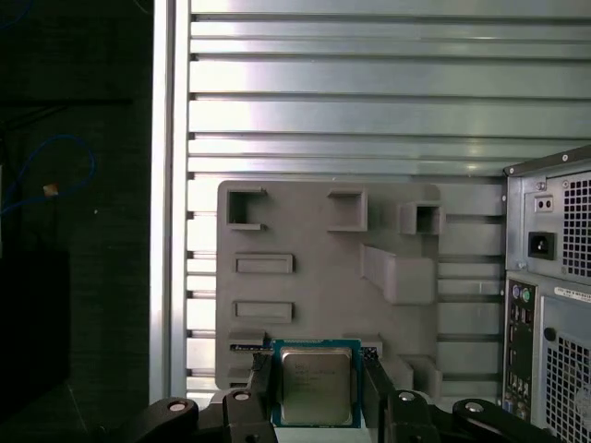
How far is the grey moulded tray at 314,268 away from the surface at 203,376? 0.158 metres
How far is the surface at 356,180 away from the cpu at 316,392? 0.250 metres
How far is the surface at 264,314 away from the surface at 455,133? 0.260 metres
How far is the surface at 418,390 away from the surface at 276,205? 0.220 metres
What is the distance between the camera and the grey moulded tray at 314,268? 0.358 metres
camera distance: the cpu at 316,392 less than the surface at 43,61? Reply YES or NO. YES
